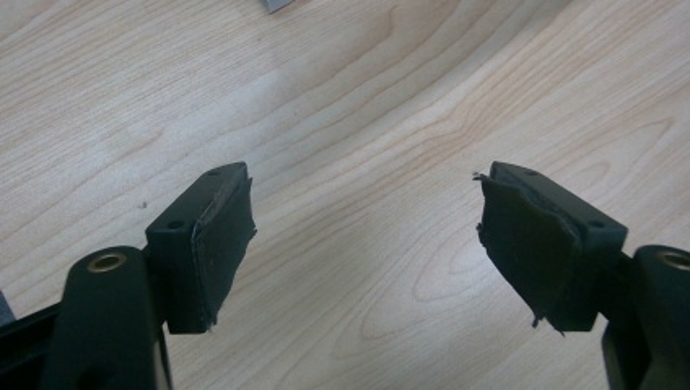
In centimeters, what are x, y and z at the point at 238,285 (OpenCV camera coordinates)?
(-4.8, 4.0, 15.7)

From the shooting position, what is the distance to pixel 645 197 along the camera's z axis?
184 mm

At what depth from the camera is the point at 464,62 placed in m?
0.19

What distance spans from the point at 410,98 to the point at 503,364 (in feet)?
0.44

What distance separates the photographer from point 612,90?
19.3cm

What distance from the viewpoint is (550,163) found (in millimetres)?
182

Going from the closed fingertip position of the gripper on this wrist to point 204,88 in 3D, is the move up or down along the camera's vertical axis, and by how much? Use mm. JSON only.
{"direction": "up", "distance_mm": 48}

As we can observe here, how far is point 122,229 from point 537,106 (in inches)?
8.41

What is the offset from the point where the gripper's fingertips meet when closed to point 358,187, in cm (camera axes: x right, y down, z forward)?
(0.2, 0.1, 6.2)

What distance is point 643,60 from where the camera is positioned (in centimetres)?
19.9

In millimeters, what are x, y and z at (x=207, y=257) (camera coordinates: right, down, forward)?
(-30, 14, 78)

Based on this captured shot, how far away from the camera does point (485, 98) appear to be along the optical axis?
0.18 m

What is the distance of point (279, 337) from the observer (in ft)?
0.51

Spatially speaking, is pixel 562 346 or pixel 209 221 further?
pixel 562 346

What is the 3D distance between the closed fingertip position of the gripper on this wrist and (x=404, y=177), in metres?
0.07

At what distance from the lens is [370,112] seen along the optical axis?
177 mm

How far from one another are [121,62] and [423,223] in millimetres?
166

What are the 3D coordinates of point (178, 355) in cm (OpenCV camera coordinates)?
(-7.1, 6.8, 15.0)

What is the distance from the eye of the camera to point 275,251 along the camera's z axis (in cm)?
16.1

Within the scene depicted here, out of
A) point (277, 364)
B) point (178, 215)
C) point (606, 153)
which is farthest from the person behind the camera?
point (606, 153)

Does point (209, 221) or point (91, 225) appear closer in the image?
point (209, 221)

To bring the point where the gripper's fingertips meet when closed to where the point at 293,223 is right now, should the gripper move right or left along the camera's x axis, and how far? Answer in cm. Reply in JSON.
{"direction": "left", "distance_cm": 2.9}

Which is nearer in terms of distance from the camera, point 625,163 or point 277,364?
point 277,364

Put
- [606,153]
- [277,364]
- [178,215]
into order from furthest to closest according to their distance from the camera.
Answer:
[606,153], [277,364], [178,215]

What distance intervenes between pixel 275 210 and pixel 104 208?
0.08 meters

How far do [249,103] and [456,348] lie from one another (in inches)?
5.97

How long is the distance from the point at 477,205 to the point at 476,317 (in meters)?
0.05
